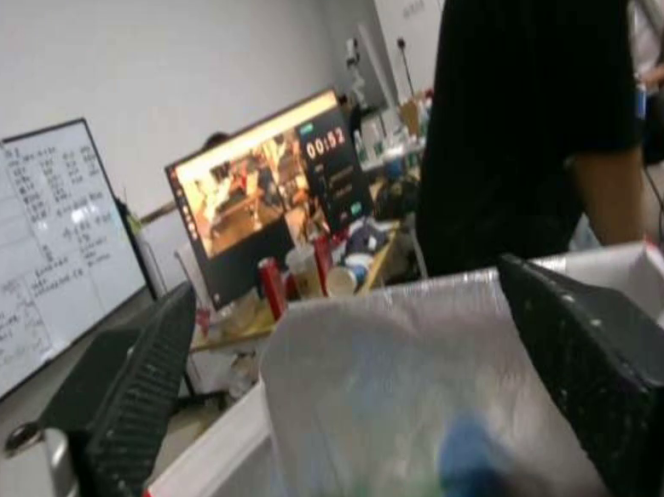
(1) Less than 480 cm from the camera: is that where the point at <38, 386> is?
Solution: Yes.
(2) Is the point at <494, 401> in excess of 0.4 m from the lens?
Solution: No.
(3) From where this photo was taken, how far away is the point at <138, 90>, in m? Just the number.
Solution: 2.984
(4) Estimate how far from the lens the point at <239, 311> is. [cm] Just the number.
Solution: 134.2
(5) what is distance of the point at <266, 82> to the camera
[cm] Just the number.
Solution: 454.8
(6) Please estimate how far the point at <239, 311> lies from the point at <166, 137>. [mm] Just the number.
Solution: 2204
